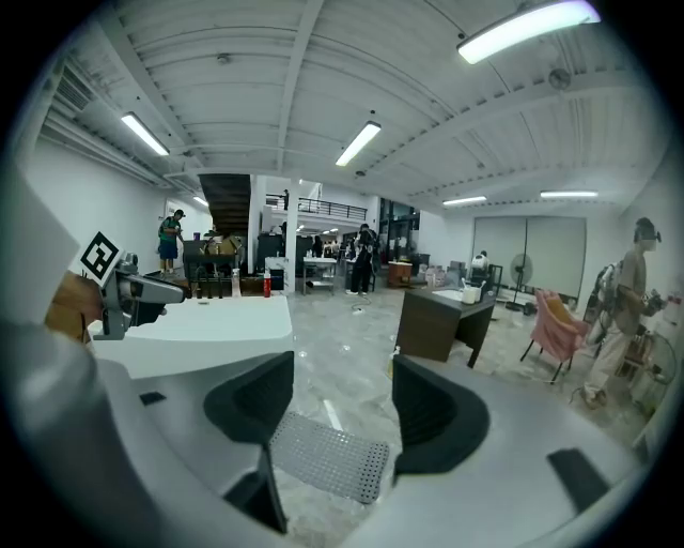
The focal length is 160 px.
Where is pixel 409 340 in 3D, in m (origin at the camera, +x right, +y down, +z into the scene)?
(0.499, 0.500, 1.136)

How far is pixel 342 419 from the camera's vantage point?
82.2cm

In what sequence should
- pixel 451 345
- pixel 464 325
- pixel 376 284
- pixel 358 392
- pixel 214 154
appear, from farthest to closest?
pixel 376 284 > pixel 214 154 > pixel 464 325 > pixel 358 392 > pixel 451 345

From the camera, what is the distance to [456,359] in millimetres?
1422

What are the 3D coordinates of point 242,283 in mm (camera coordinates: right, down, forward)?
(-2182, 154, 3069)

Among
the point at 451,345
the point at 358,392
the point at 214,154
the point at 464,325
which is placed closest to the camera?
the point at 451,345

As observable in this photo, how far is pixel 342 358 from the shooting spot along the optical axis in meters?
1.47

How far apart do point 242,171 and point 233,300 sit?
3.11m

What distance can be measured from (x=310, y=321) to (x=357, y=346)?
0.82 m

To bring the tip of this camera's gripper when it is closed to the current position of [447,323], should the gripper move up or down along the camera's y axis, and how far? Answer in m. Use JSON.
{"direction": "down", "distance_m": 0.241}

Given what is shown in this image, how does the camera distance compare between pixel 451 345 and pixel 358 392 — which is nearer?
pixel 451 345

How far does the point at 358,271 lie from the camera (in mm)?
3691

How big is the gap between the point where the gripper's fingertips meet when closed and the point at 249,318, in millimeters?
1049

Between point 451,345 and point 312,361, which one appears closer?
point 451,345

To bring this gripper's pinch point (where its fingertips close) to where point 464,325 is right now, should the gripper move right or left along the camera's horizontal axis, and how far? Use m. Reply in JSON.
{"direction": "right", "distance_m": 1.227}

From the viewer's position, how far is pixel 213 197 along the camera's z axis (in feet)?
10.94

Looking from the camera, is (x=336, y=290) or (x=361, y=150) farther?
(x=336, y=290)

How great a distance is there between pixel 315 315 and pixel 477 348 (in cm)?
211.9

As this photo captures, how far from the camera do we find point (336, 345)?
66.30 inches

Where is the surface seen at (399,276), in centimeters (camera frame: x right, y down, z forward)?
(162.1, 2.6, 465.0)

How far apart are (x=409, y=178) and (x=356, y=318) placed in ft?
11.29

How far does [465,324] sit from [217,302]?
2304 millimetres

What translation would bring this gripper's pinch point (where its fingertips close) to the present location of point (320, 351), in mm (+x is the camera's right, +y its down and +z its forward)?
(-247, 724, 1442)

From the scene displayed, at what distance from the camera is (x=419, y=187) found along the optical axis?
3825mm

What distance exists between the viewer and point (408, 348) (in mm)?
1141

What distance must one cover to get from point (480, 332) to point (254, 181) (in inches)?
192.39

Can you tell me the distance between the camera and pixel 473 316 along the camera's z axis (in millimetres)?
1292
